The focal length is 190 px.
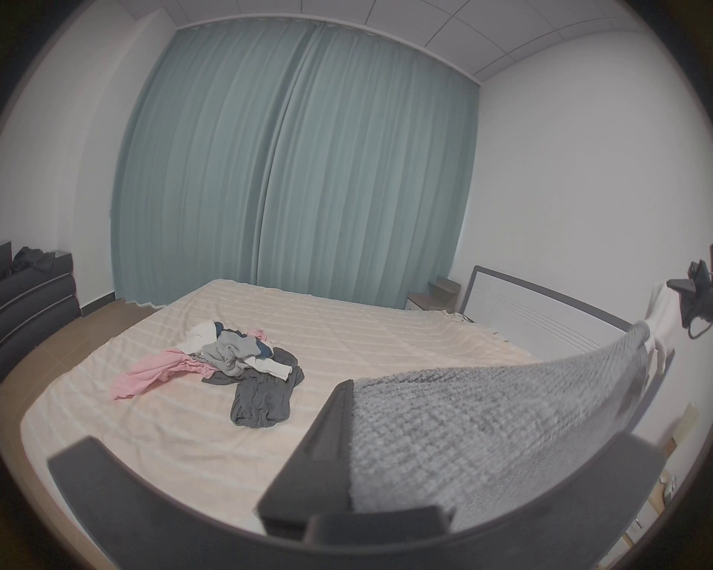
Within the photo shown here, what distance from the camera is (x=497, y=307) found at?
1.158 m

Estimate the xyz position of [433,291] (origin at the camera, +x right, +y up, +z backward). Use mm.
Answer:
(768, -68, -1807)

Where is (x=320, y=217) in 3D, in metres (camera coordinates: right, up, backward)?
(-0.259, 0.502, -1.383)

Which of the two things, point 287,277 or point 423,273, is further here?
point 423,273

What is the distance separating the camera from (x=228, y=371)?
0.450 meters

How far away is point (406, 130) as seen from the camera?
1.300 m

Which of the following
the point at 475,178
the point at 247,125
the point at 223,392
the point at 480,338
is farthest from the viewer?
the point at 475,178

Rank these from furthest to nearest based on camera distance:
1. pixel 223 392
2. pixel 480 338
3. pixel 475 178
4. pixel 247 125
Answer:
pixel 475 178, pixel 247 125, pixel 480 338, pixel 223 392

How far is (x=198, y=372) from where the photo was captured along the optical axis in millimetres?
445

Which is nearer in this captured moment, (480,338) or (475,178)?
(480,338)

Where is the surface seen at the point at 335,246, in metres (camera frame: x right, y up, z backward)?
(-0.156, 0.297, -1.468)

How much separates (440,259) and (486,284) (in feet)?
1.813

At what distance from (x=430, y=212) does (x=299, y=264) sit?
119.5 centimetres

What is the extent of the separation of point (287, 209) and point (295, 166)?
325mm

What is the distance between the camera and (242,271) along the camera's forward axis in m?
1.350

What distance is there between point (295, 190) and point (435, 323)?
134.1cm

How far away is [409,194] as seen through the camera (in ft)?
4.844

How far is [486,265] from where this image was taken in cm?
133.6

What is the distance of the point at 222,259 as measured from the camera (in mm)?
1307

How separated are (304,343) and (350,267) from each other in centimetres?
88.6

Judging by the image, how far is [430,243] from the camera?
1664mm

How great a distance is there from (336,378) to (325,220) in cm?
113.8

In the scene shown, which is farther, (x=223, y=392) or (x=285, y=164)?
(x=285, y=164)
